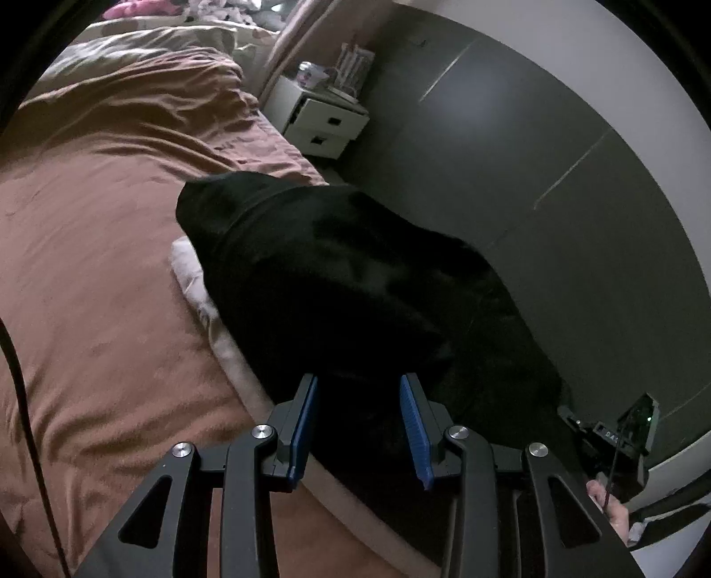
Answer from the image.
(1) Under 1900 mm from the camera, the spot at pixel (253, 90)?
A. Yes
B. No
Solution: A.
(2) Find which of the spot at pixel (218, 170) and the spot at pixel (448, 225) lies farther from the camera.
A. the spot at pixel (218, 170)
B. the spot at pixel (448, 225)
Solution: B.
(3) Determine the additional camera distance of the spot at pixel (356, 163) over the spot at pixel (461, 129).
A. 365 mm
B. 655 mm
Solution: A.
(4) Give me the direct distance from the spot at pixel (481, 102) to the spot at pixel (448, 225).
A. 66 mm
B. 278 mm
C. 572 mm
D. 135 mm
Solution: C.
